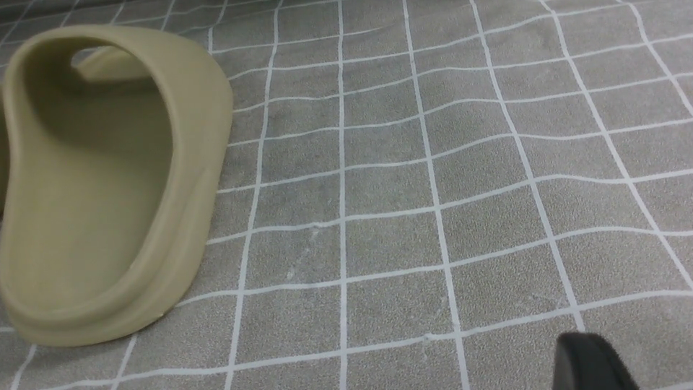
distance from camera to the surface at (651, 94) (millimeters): 363
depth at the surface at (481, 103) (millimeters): 387
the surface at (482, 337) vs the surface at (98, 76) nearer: surface at (482, 337)
